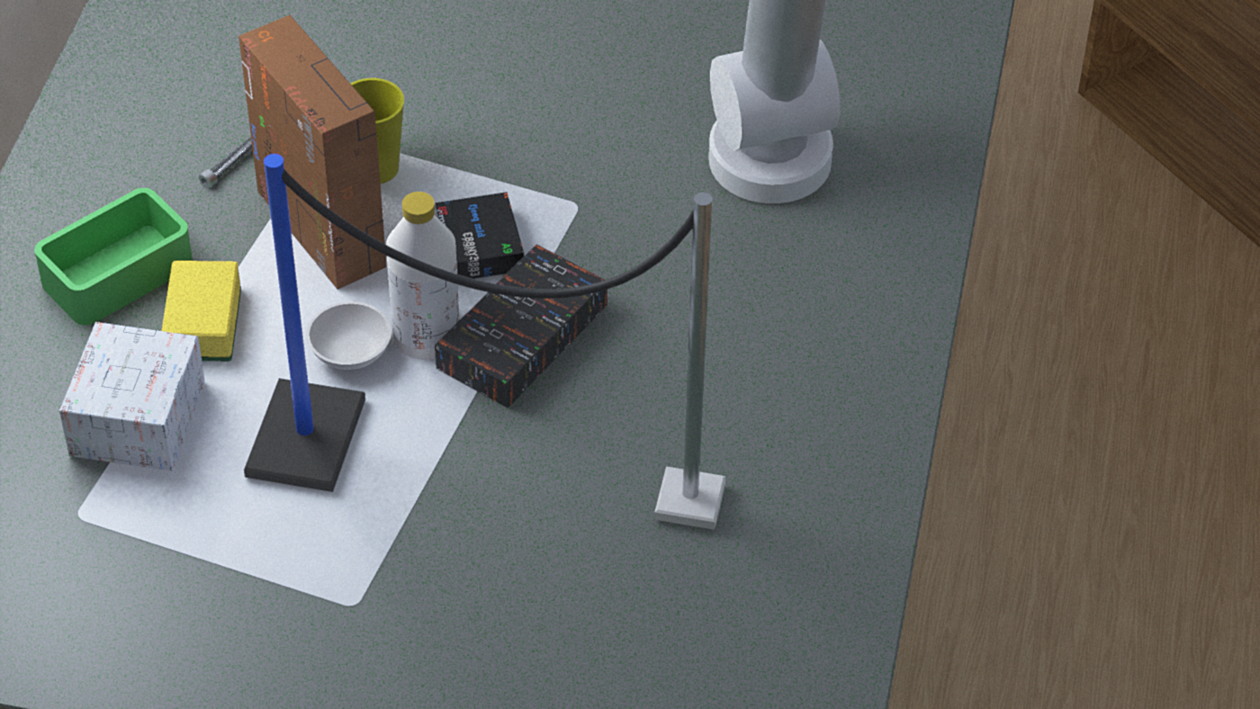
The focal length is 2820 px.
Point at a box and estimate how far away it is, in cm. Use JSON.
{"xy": [315, 145], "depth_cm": 266.4}
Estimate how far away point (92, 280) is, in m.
2.731
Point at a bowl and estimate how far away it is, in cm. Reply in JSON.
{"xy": [348, 335], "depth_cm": 274.8}
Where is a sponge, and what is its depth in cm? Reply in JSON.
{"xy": [204, 305], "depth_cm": 272.5}
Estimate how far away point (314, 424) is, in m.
2.658
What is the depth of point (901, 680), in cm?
351.2
